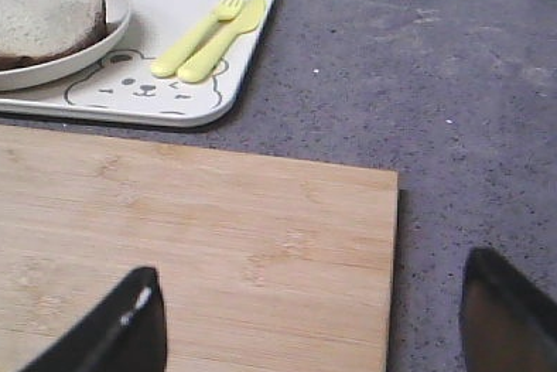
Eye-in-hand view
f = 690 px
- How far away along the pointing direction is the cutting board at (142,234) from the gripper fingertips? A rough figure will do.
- 0.23 metres
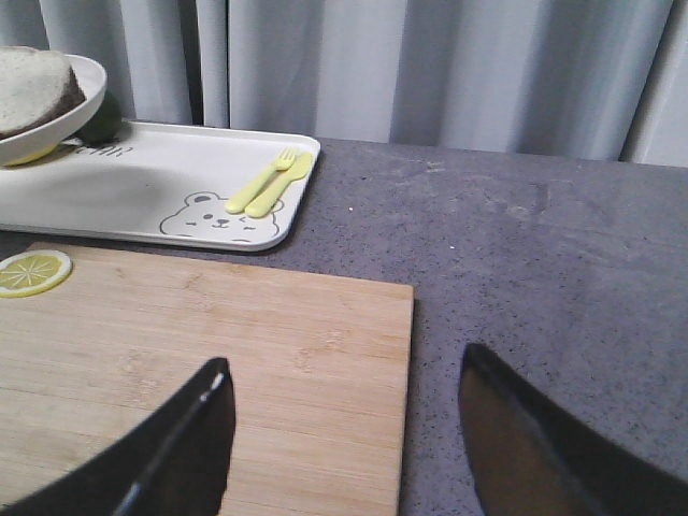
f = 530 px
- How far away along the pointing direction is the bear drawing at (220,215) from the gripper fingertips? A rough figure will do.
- 0.41 metres
